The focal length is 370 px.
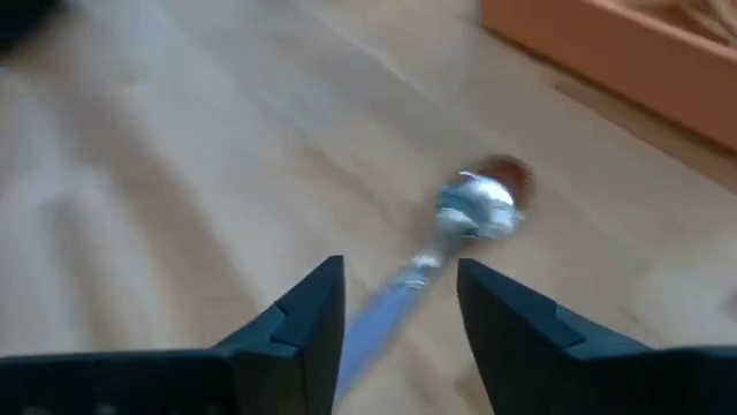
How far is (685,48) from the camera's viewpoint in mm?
128

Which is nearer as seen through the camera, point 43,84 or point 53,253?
point 53,253

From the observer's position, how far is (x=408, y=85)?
21.4 centimetres

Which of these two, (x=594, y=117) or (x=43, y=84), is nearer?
(x=594, y=117)

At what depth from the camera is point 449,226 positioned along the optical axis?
0.169 metres

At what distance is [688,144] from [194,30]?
32.9 cm

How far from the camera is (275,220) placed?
0.198 meters

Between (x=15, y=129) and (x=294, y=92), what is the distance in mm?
248

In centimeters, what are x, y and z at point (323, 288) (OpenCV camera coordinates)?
(-1.1, 1.8, 8.0)

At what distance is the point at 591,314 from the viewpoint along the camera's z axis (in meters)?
0.144

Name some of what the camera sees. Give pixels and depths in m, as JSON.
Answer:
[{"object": "purple handle", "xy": [382, 312], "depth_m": 0.158}]

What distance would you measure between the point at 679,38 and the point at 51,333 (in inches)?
12.69

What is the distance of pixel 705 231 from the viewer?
0.476 feet

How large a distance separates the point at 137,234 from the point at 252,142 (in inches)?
3.43

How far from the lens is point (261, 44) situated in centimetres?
26.3

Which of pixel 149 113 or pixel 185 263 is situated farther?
pixel 149 113

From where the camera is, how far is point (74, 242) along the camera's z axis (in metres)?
0.229

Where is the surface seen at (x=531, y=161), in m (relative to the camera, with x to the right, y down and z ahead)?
(0.074, -0.021, 0.176)
